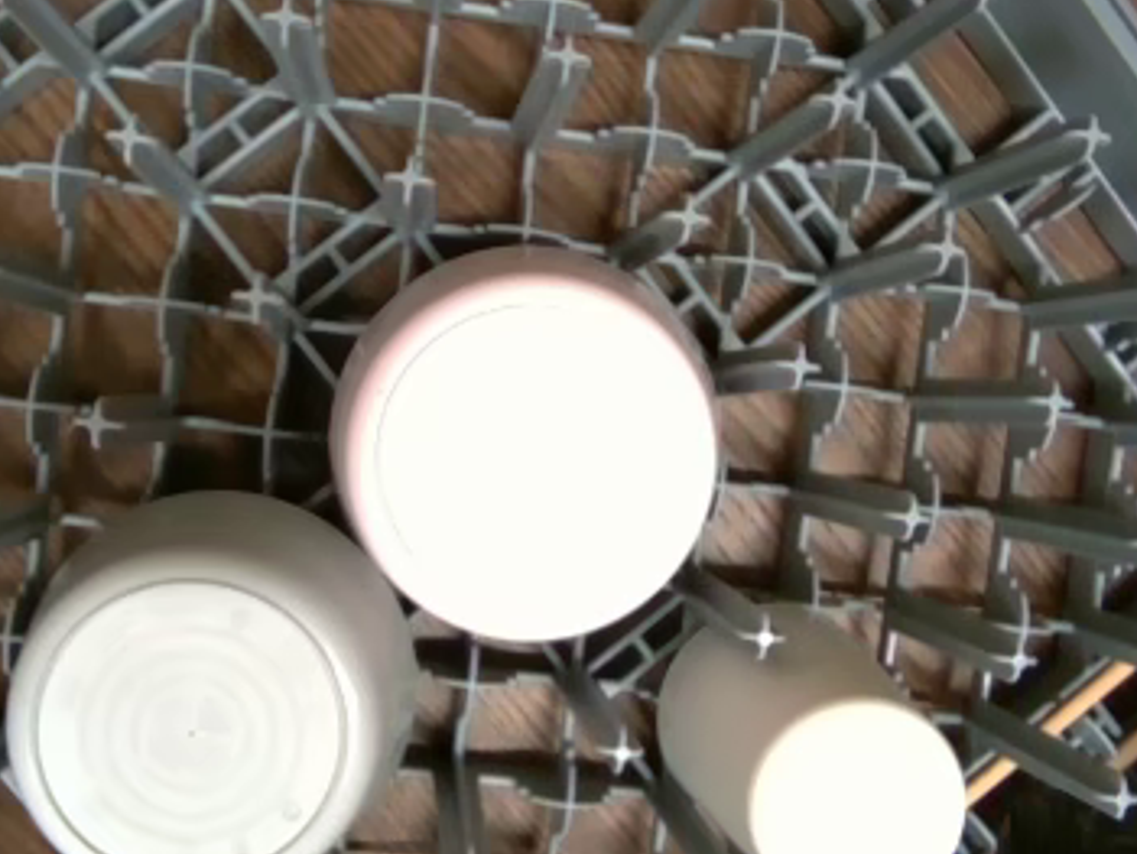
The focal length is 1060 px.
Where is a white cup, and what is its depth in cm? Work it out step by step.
Location: (817, 754)
Opposite edges: (731, 840), (892, 679)
Size in the image = √((892 - 731)² + (840 - 679)²) = 228 px
True size ≈ 6.2 cm
Depth = focal length × true size / size in the image = 1060 × 6.2 / 228 = 28.8 cm
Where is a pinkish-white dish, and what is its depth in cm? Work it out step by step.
Location: (524, 446)
Opposite edges: (524, 248), (524, 641)
Size in the image = 641 - 248 = 393 px
True size ≈ 10.6 cm
Depth = focal length × true size / size in the image = 1060 × 10.6 / 393 = 28.6 cm
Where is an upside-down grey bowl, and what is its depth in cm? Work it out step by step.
Location: (209, 696)
Opposite edges: (36, 614), (381, 787)
Size in the image = √((381 - 36)² + (787 - 614)²) = 386 px
True size ≈ 10.5 cm
Depth = focal length × true size / size in the image = 1060 × 10.5 / 386 = 28.8 cm
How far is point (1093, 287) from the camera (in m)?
0.344
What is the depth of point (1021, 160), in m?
0.331
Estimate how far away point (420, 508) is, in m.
0.278
